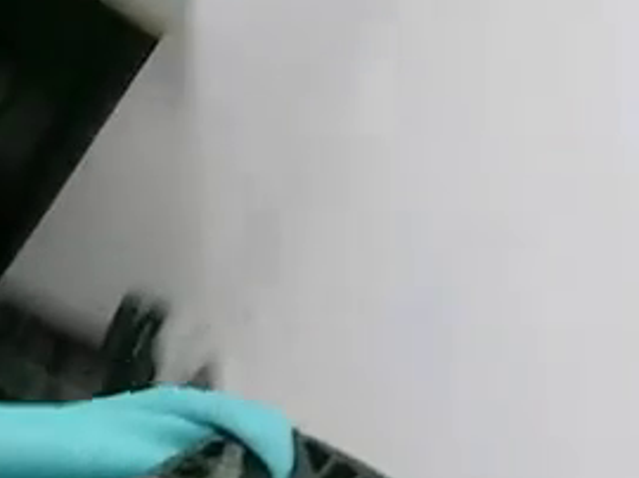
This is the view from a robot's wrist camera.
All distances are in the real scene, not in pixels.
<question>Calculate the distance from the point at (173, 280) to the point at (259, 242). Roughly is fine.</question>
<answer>About 1 foot apart.</answer>
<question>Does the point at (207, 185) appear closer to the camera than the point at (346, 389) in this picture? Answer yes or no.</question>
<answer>No</answer>
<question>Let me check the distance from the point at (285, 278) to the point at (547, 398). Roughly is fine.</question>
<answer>Estimated: 2 feet.</answer>
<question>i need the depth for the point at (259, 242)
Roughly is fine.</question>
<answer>Its depth is about 6 feet.</answer>
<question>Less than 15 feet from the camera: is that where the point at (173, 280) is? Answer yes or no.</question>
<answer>Yes</answer>
